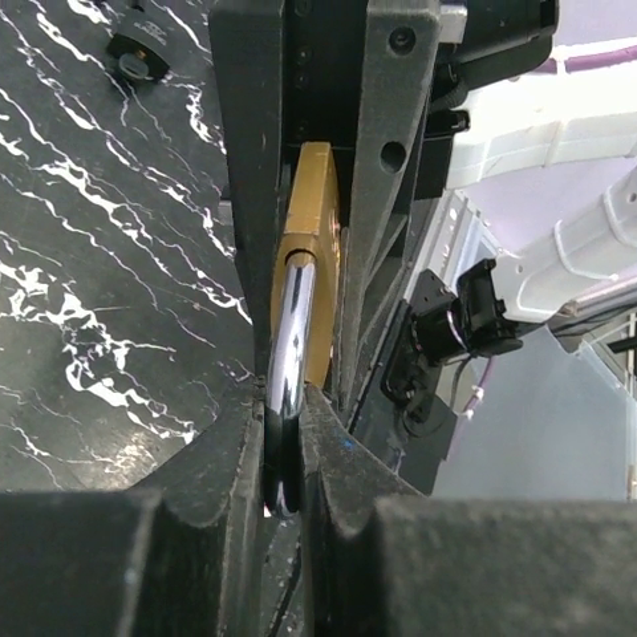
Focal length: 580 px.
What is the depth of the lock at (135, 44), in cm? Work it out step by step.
Actual size ≈ 5.1 cm
Edge pixels: (116, 33), (167, 62)
Size in the image = √((167 − 116)² + (62 − 33)²) = 59 px
Distance from the camera = focal length × actual size ÷ size in the image = 580 × 5.1 ÷ 59 = 50.1 cm
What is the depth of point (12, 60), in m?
0.468
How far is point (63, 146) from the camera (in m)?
0.471
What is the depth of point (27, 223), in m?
0.430
